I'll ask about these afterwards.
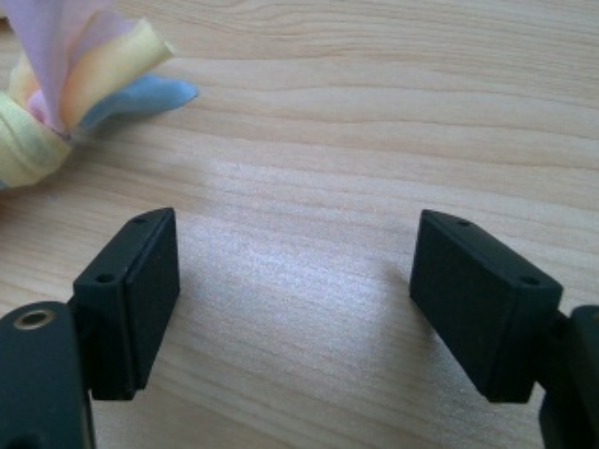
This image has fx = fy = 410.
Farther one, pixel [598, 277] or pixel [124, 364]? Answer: Pixel [598, 277] sits farther back.
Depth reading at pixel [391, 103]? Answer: Roughly 14.2 centimeters from the viewpoint.
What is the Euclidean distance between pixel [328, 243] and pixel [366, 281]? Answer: 1.4 centimeters or so.
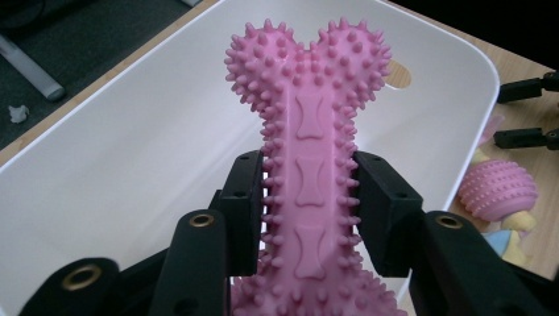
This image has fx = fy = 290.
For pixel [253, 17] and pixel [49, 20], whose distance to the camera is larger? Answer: Pixel [49, 20] is deeper.
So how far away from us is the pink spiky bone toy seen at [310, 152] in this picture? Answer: Roughly 8.1 centimeters.
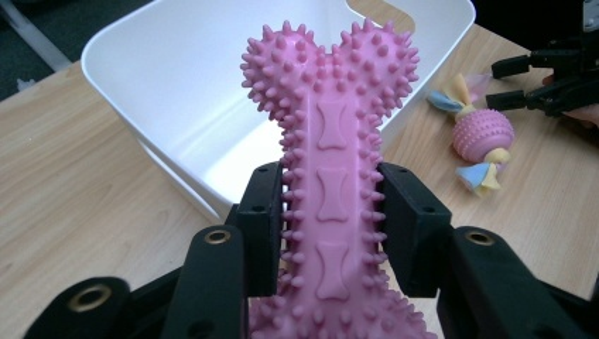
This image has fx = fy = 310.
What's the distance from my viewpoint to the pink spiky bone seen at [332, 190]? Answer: Somewhere near 7.8 centimeters.
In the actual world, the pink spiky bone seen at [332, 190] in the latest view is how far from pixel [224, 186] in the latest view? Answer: Roughly 24.5 centimeters in a straight line.
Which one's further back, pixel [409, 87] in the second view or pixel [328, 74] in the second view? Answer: Pixel [409, 87] in the second view is farther.
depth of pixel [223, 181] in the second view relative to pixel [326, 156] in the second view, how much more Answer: 20.7 centimeters more distance.
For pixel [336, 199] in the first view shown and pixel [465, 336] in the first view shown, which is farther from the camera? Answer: Looks like pixel [336, 199] in the first view shown.
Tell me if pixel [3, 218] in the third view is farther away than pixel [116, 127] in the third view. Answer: No
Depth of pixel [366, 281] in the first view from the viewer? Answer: About 11.0 centimeters.
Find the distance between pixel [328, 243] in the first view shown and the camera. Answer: Maybe 11.4 centimeters.
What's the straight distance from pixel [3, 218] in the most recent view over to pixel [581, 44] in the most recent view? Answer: Around 61.3 centimeters.
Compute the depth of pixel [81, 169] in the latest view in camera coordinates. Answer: Its depth is about 30.8 centimeters.
